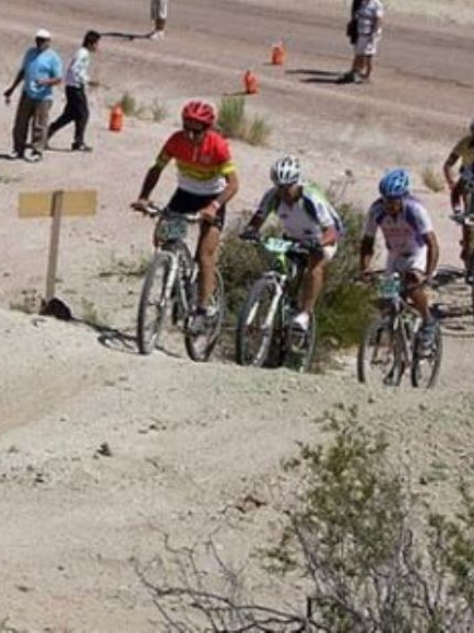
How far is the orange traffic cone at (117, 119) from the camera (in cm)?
2378.1
